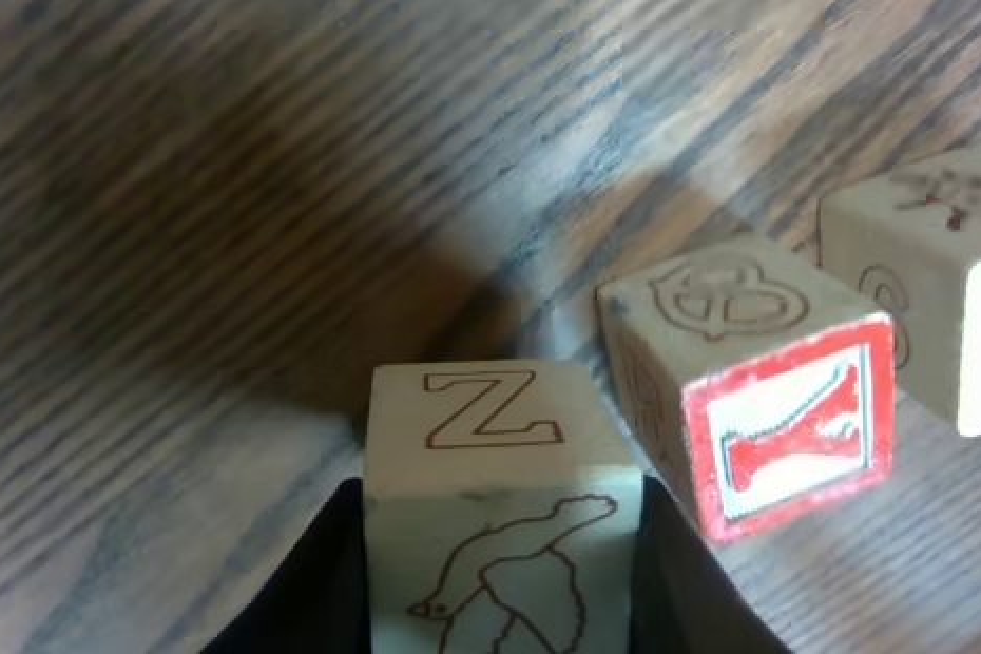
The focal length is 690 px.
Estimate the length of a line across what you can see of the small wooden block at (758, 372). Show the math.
Physical span ≈ 4.0 cm
Edges: (713, 247), (808, 508)
Span in pixels = √((808 − 713)² + (508 − 247)²) = 278 px
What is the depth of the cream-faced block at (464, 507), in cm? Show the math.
Physical span ≈ 3.0 cm
Edges: (366, 507), (640, 507)
Span in pixels = 640 − 366 = 274 px
Depth = focal length × physical span / span in pixels = 690 × 3.0 / 274 = 7.6 cm
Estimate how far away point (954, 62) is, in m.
0.108
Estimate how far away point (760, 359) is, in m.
0.084
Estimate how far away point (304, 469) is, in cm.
11.3
